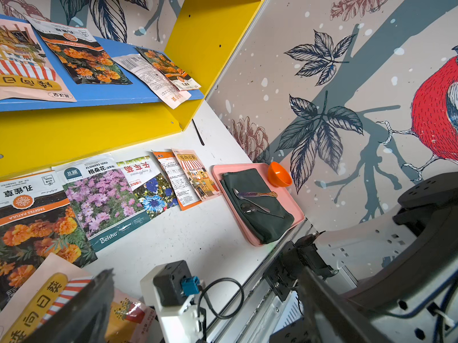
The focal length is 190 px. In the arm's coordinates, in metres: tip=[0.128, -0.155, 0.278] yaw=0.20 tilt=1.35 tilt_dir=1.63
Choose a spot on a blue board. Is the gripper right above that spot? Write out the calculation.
Blue board: at (90, 94)
Where the gripper would land: below the image
Error right in the image ≈ -0.146 m
Error up in the image ≈ 0.275 m
Image right, in the arm's axes = (cos(yaw), sin(yaw)) = (cos(0.20), sin(0.20)) = (0.980, 0.199)
Image up, in the arm's axes = (-sin(yaw), cos(yaw)) = (-0.199, 0.980)
Move = error right × image right + error up × image up = -0.146 × (0.980, 0.199) + 0.275 × (-0.199, 0.980) = (-0.198, 0.240) m
Goal = tip + move = (0.128, -0.155) + (-0.198, 0.240) = (-0.070, 0.085) m
Length of the move = √((-0.198)² + 0.240²) = 0.311 m
Lined up (within 0.02 m)? 0.311 ≥ 0.02, so no
